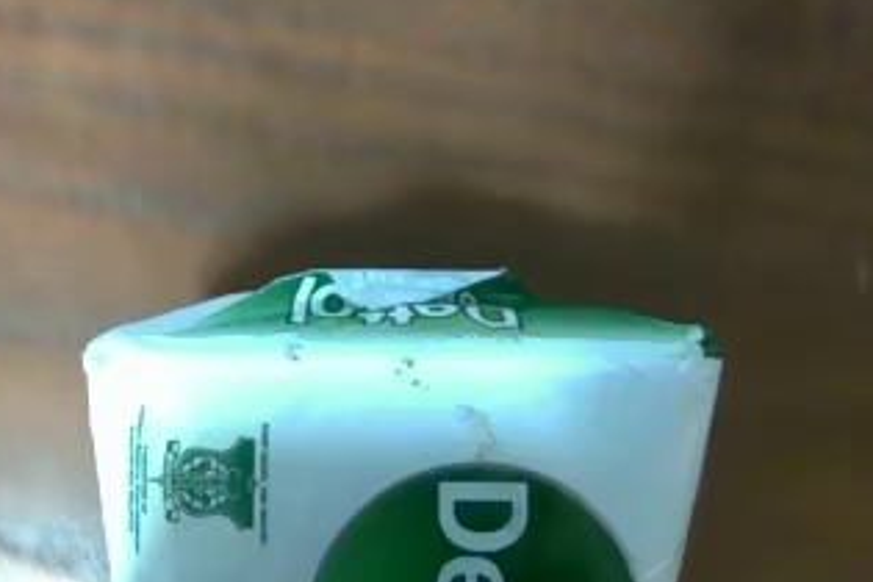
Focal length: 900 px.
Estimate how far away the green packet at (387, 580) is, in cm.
7.1
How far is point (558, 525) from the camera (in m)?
0.07
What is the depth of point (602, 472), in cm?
6.8
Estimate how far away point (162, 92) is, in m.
0.11
